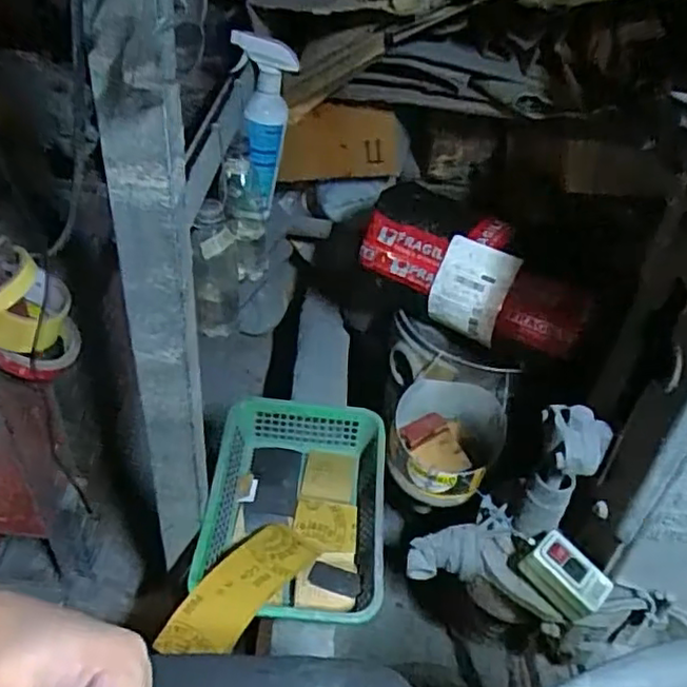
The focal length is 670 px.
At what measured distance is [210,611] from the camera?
0.72 metres

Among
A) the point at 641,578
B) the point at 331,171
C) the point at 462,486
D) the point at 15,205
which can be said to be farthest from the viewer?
the point at 331,171

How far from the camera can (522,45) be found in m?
0.92

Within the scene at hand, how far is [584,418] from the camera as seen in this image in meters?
0.65

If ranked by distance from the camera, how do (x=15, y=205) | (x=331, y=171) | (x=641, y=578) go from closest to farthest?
(x=641, y=578)
(x=15, y=205)
(x=331, y=171)

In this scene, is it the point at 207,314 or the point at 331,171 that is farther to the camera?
the point at 331,171

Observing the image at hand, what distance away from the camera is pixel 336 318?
1.17 metres

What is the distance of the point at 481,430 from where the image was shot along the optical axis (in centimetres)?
93.1

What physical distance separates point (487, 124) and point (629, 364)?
41.5cm

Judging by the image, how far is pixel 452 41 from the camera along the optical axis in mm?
958

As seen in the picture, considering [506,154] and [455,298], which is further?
[506,154]

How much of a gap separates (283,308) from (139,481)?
46.8cm

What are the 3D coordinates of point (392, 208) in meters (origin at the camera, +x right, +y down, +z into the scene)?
(0.074, -0.204, 1.000)

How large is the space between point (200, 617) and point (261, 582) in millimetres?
75

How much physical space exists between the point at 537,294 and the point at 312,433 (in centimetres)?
35.8

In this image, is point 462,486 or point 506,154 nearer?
point 462,486

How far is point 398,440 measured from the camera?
2.861 ft

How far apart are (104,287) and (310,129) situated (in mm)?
388

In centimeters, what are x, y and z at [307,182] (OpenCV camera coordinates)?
(-6.2, -27.3, 113.0)

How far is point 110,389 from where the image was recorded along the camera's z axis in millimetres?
1043

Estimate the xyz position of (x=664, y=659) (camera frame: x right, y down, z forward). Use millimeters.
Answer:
(194, 190, 401)

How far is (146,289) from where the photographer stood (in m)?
0.57

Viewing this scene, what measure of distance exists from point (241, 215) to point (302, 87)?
0.20m
